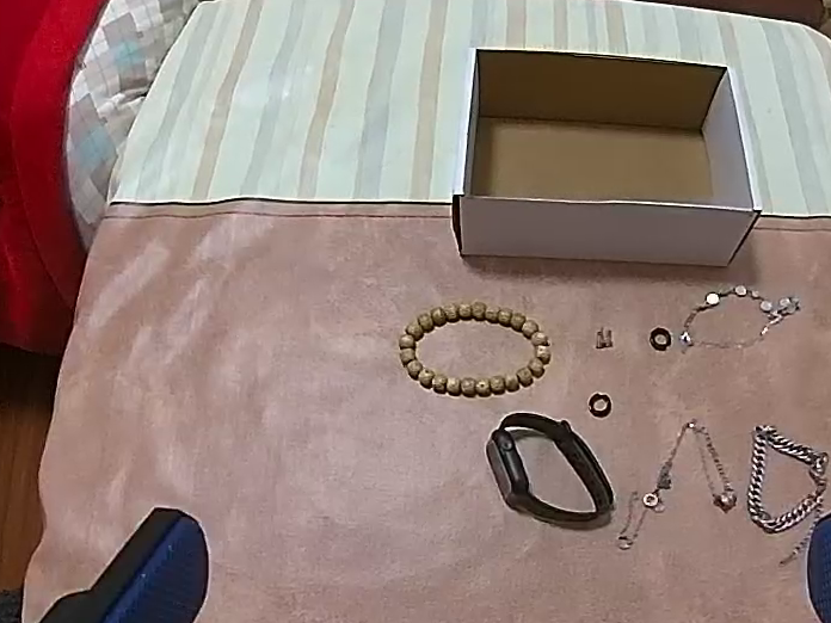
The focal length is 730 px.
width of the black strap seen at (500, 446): 56 mm
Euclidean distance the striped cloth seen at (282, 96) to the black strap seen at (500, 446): 316 mm
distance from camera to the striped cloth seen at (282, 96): 531 mm
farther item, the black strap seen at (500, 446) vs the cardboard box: the cardboard box
